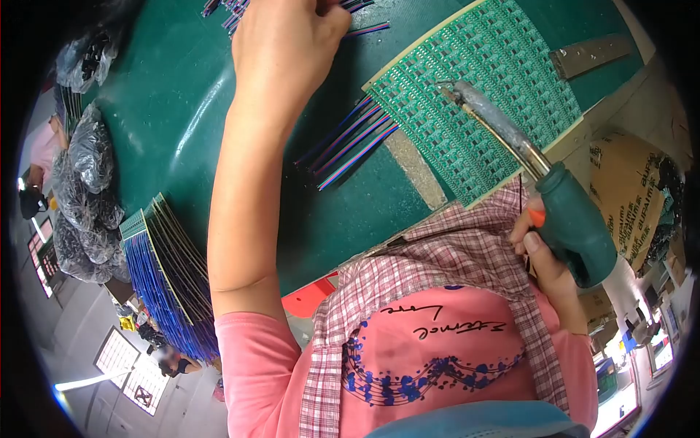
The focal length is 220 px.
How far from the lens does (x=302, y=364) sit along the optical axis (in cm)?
17.7

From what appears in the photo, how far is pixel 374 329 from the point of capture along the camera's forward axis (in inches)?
7.62

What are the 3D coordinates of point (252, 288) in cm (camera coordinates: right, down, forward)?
(-11.5, 7.2, 21.7)

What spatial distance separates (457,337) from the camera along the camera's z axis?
0.160 m

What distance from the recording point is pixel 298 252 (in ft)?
0.981

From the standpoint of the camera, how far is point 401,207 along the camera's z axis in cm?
24.0

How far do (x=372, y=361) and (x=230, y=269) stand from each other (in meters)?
0.156

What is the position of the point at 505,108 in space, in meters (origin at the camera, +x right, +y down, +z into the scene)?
(0.142, -0.109, 0.159)

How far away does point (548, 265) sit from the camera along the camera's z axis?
0.135 metres

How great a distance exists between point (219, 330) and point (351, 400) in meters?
0.149

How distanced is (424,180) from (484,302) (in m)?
0.135

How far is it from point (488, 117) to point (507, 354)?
7.00 inches

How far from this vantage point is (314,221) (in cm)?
26.9

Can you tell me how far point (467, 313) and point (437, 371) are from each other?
61mm

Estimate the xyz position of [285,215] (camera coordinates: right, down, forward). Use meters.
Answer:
(-0.089, -0.009, 0.269)

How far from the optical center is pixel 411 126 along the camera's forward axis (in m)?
0.191

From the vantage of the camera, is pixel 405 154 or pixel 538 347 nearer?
pixel 538 347

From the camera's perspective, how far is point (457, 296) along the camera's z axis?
0.190 m

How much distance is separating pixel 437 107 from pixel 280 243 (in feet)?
0.833
